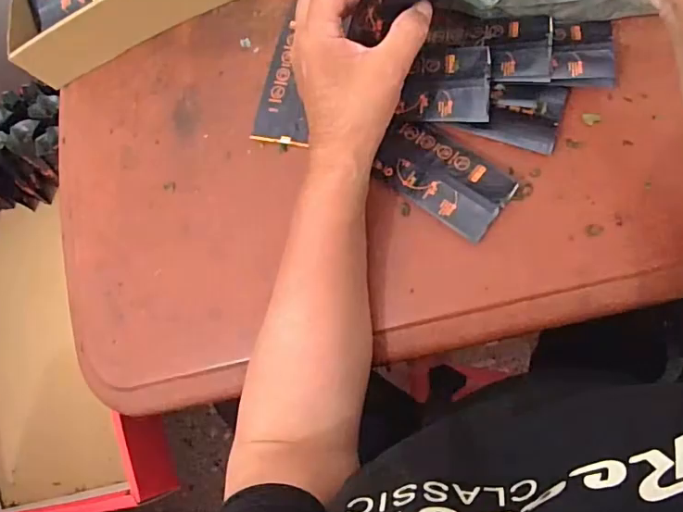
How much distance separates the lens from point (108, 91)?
0.519 metres

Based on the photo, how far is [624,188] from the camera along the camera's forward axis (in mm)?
392

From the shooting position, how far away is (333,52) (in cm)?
34.1

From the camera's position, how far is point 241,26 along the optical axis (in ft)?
1.596

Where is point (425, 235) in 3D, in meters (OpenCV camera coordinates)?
(0.062, -0.015, 0.419)

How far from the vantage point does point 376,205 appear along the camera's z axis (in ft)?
1.419

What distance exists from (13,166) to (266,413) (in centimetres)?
52.4

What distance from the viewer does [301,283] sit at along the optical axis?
1.213 feet

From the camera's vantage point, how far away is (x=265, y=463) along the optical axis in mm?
358

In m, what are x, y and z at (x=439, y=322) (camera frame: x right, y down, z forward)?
(0.072, 0.049, 0.414)

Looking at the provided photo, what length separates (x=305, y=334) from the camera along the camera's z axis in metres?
0.367

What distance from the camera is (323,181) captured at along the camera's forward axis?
36.2cm

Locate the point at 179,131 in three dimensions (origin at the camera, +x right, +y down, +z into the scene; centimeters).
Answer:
(-14.5, -11.0, 48.0)
